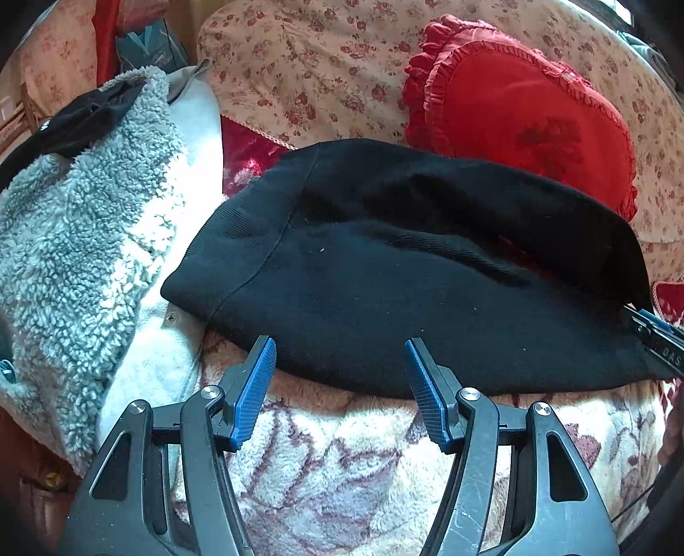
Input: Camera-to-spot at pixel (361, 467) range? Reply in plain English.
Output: 121 millimetres, roughly.
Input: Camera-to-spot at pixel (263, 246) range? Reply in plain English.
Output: 207 millimetres, roughly.
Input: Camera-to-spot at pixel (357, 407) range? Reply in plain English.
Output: 146 millimetres, roughly.
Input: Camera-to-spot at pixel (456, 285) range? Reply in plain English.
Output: 186 millimetres, roughly.
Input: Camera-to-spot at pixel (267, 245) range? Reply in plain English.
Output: 210 millimetres, roughly.
